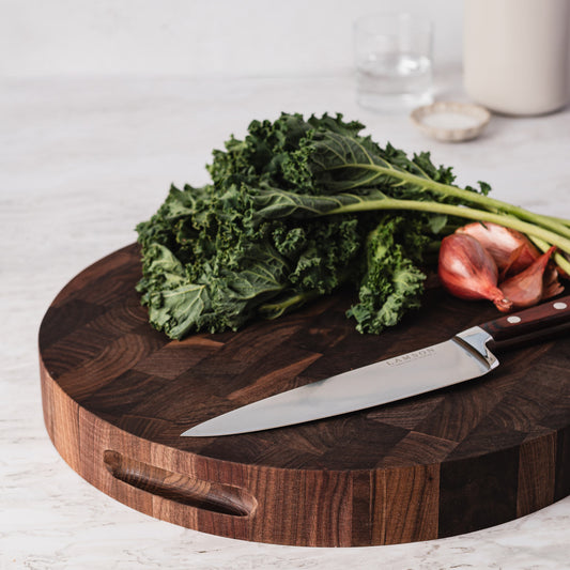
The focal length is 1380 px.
Operator: Say which is more distant from the camera: the curly kale leaf at (x=291, y=229) or the small white dish at (x=450, y=120).
Robot: The small white dish
Operator: Say which is more distant from the camera: the cutting board handle cutout at (x=180, y=487) or the clear glass tumbler at (x=393, y=61).
Robot: The clear glass tumbler
Operator: Need the cutting board handle cutout at (x=180, y=487)'s length. Round it.
Robot: Around 4 in
Operator: What's the minimum gripper opening that fits around the clear glass tumbler at (x=393, y=61)? Round it.
Robot: Around 3 in
Operator: Give the depth of the round wooden cutting board at (x=313, y=459) relative to the camera. Round it.
Robot: Around 30 in
Operator: How long is the small white dish at (x=450, y=120), as best you can tell? Round it.
Robot: Around 3 in
